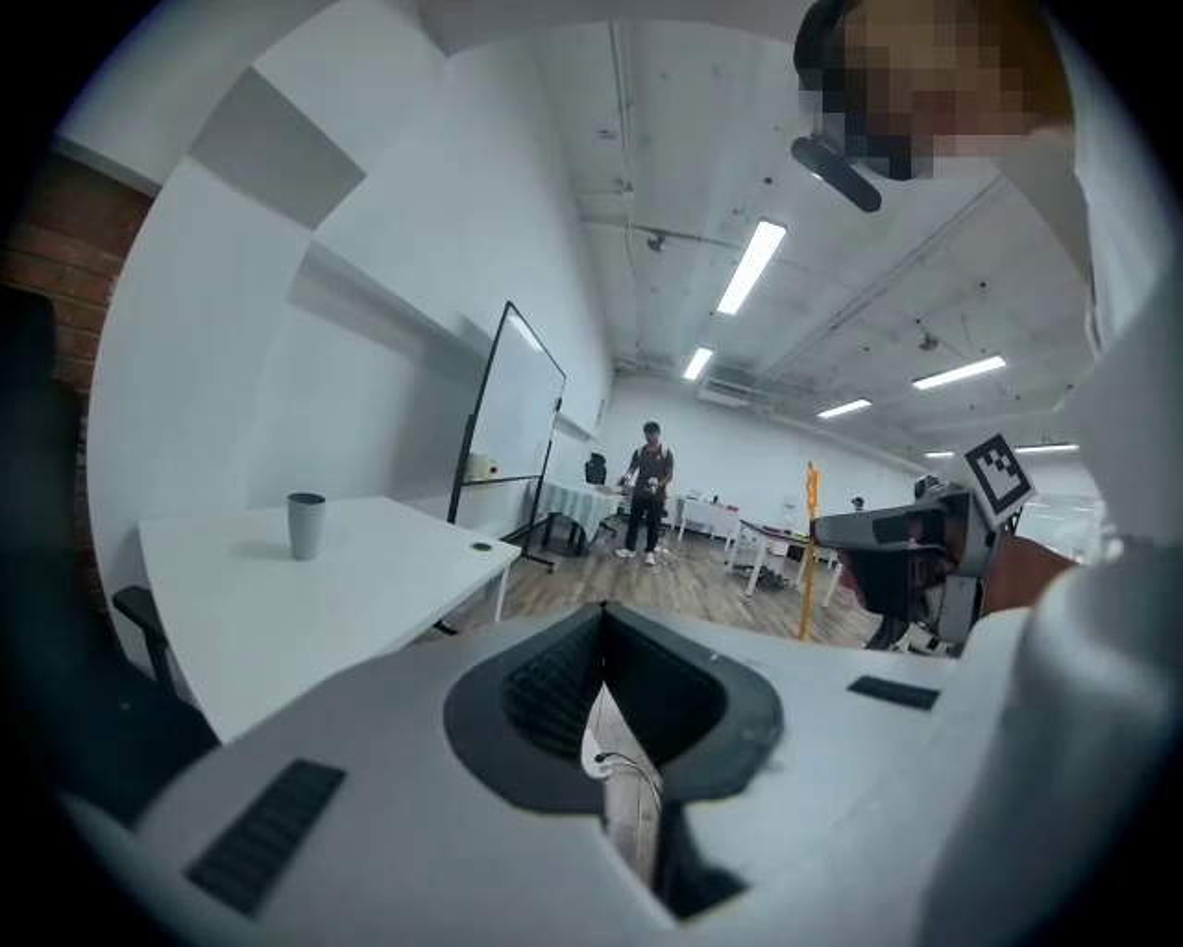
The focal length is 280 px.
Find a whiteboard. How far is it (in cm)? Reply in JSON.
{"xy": [524, 380], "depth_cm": 156.4}
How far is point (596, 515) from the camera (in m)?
2.606
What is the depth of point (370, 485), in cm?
100.5
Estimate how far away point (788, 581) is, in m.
3.210
